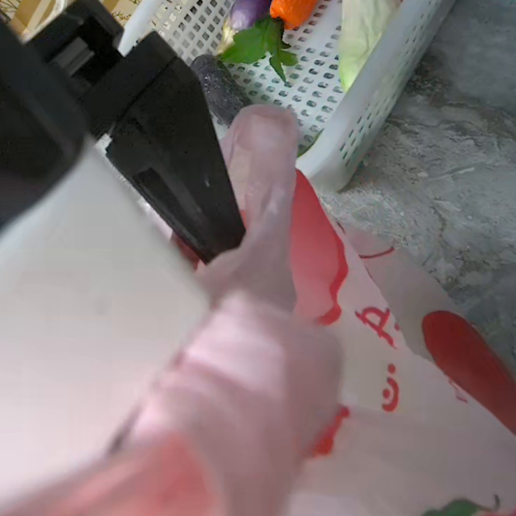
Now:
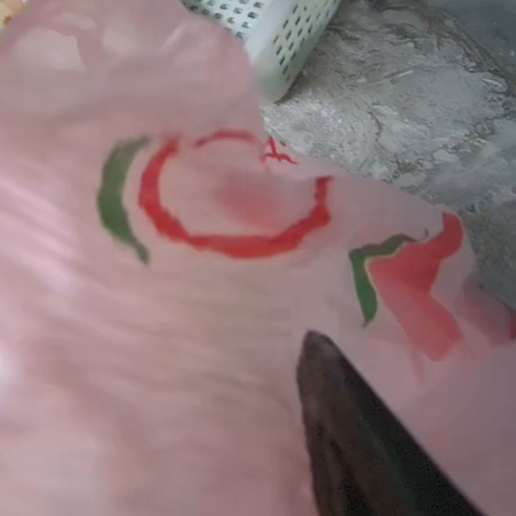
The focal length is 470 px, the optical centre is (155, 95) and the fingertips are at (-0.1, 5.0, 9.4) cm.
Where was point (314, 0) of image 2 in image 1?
[374, 100]
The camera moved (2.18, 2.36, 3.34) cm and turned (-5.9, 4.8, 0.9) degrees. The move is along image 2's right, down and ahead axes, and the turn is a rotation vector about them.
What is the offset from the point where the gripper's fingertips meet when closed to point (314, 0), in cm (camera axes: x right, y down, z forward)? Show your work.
Match in image 1: (374, 100)
Lens distortion: small, but non-square pixels can throw off triangulation
Depth by eye ≈ 29.7 cm
Right of the camera ≈ 10.1 cm
Down from the camera ≈ -5.7 cm
From the fingertips = (right, down, depth) - fingertips = (10.1, -5.7, 29.7) - (-0.1, 5.0, 9.4) = (10.2, -10.7, 20.3) cm
Between the fingers? no
